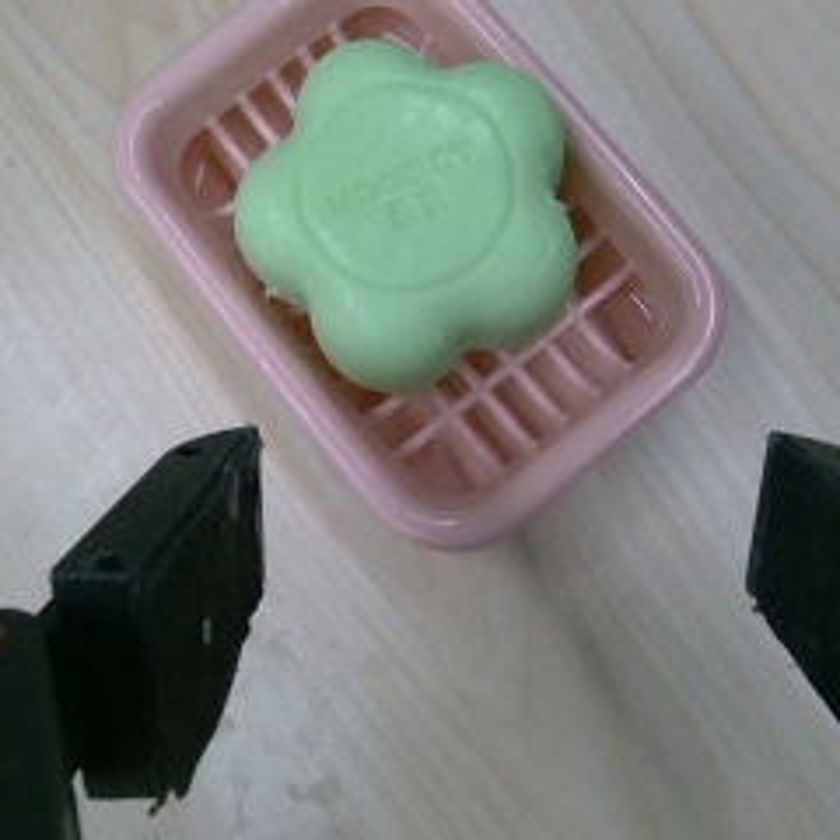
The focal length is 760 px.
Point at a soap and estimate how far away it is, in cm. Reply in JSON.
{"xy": [404, 201], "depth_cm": 13.5}
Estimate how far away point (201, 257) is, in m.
0.156
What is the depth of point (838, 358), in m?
0.181
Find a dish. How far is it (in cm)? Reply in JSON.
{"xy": [516, 488], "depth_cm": 14.9}
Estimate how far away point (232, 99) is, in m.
0.171
